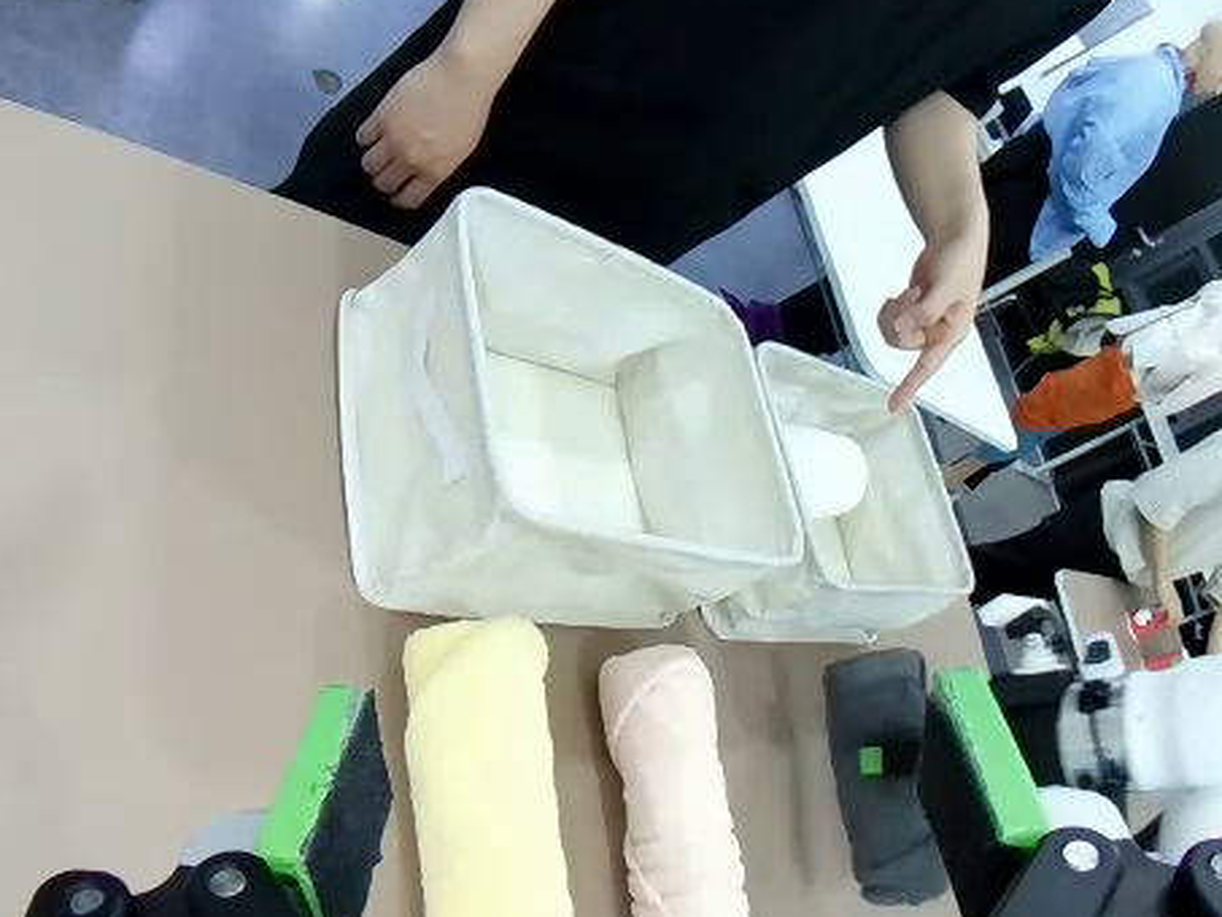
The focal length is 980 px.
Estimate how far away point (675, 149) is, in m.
0.76
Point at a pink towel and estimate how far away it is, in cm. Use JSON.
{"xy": [656, 691], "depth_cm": 60.4}
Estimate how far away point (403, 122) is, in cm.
62.8
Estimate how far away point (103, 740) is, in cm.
39.4
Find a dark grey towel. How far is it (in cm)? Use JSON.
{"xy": [878, 699], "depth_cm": 73.9}
